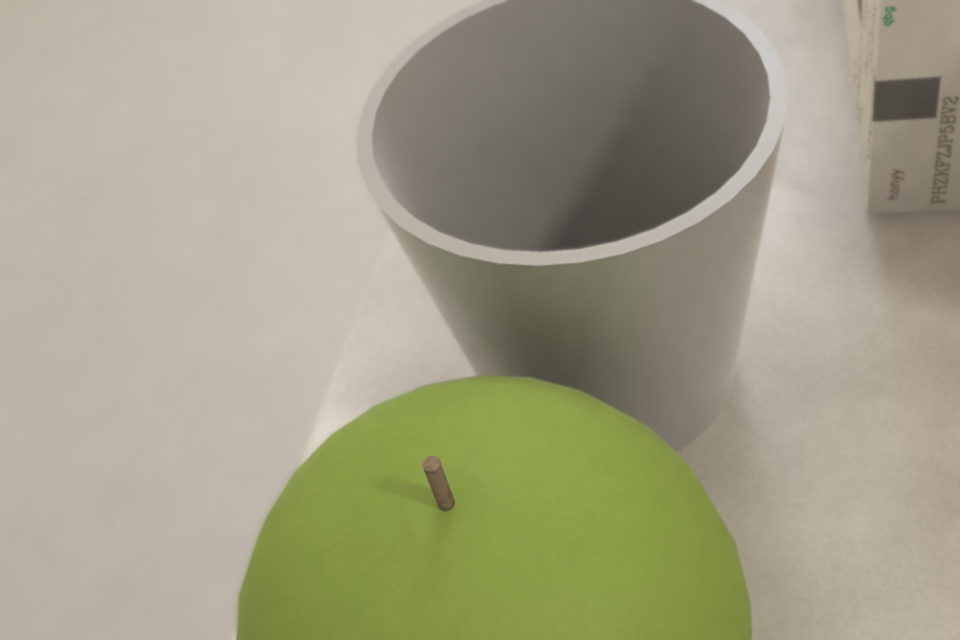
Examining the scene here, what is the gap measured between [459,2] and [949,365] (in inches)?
62.21

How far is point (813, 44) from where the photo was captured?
0.343 m

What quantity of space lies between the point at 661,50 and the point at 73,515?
118.5cm

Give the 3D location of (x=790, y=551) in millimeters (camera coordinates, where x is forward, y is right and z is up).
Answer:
(247, 61, -45)

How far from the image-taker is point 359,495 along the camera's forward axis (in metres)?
0.183

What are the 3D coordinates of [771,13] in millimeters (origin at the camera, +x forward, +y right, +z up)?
(355, 82, 86)

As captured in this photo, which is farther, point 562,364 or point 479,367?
point 479,367

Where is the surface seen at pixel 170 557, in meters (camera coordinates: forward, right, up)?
(1.257, -0.308, -0.237)

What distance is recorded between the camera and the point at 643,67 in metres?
0.257

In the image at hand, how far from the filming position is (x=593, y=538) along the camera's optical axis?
17.4 centimetres

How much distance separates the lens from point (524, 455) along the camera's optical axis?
182 millimetres

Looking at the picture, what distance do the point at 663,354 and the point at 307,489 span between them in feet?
0.243

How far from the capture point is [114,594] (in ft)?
4.071

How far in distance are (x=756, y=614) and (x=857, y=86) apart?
14.2 centimetres

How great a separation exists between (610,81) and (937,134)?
7.6 cm

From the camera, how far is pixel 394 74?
24.1 cm

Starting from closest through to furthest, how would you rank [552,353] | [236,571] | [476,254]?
[476,254] → [552,353] → [236,571]

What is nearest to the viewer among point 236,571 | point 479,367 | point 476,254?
point 476,254

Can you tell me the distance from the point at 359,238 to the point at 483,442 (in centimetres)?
133.1

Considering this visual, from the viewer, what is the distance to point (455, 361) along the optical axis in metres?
0.294

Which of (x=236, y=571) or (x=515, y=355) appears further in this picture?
(x=236, y=571)

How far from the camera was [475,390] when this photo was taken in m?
0.198

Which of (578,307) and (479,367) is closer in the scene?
(578,307)
